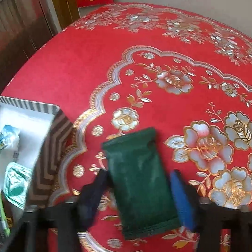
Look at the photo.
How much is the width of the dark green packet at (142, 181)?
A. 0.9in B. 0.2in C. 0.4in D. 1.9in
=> D
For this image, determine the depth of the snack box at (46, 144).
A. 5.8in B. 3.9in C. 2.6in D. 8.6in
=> B
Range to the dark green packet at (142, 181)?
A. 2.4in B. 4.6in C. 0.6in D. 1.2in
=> B
